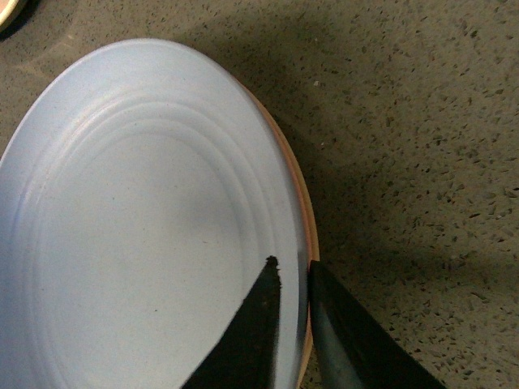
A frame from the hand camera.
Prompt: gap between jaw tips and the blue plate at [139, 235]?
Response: 9.5cm

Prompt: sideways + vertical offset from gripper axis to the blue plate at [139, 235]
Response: left: 7.0cm, down: 2.9cm

